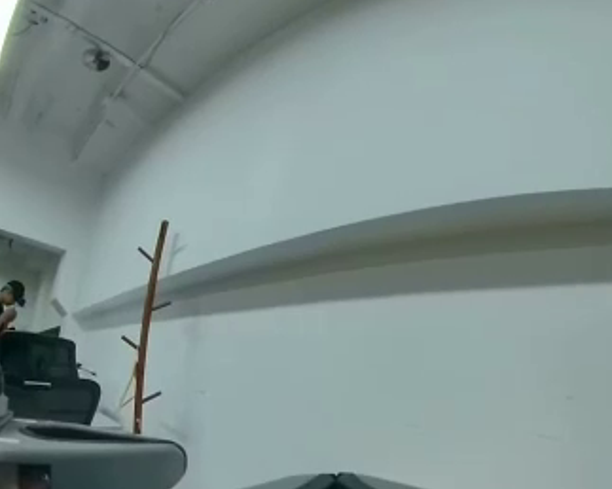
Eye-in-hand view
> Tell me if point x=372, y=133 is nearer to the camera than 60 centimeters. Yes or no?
No.
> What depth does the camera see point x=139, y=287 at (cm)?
Maybe 145.7 centimeters.
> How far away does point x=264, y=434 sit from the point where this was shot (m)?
Point x=264, y=434 sits about 0.790 meters away.
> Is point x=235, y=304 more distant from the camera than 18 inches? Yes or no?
Yes.
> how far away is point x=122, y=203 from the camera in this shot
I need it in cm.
Around 236.6 centimeters.
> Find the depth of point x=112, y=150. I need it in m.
About 3.147 meters.
